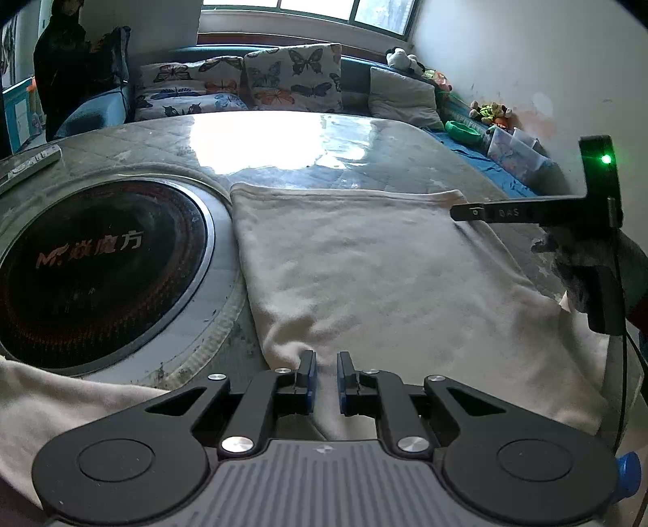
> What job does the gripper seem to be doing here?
Handling or folding a cream cloth
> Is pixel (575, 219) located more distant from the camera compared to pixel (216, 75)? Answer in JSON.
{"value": false}
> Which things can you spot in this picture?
I can see a black gripper, cream cloth, a shiny table with a round black panel, a gloved hand holding a black device, cushions, soft toys, a clear plastic container and a window.
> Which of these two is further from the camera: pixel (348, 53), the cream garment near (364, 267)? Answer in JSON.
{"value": "pixel (348, 53)"}
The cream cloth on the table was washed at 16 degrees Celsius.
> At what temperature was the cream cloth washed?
16 degrees Celsius
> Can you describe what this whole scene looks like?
A black two-fingered gripper reaches over a shiny grey table with cream cloth spread on it and a round black cooktop-like panel set into its surface. On the right, a gloved hand holds a black device with a green light. Behind the table are a blue seat with patterned cushions, some soft toys and a bright window.
